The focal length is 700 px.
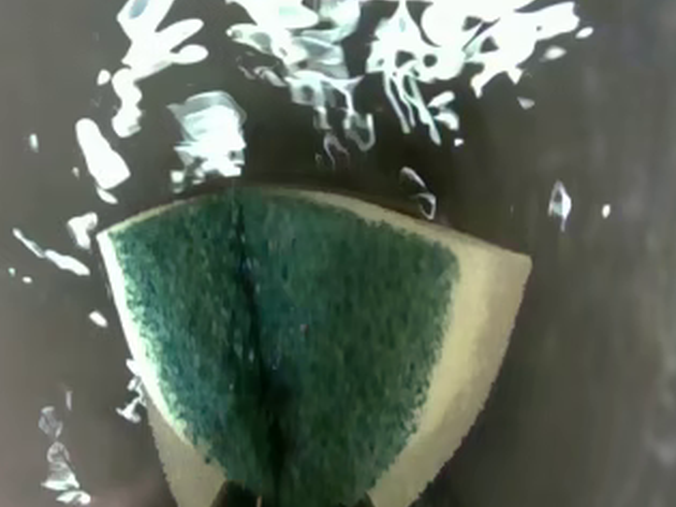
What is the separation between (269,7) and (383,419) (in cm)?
6.1

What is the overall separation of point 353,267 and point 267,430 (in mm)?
22

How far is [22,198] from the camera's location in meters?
0.106

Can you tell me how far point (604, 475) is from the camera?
0.114 m

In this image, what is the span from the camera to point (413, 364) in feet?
0.284

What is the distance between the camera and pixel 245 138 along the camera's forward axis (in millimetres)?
105

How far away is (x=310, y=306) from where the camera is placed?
8.5cm

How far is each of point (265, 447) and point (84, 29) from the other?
6.7 centimetres

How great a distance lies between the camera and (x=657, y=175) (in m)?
0.106

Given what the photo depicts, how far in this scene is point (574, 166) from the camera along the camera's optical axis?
0.106 metres

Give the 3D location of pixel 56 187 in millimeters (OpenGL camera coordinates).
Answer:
(-44, 10, -106)

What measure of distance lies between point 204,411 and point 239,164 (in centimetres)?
3.9

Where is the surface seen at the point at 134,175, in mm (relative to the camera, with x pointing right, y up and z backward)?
(-32, 12, -105)

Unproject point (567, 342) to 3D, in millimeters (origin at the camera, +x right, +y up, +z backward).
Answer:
(35, -14, -110)

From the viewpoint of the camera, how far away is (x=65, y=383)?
0.362ft

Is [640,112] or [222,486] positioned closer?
[222,486]

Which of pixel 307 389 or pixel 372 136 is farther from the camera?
pixel 372 136

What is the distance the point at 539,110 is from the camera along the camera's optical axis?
105 millimetres

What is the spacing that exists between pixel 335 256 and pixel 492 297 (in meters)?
0.023

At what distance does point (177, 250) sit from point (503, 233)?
0.049 meters

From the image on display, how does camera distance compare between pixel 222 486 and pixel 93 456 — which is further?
pixel 93 456
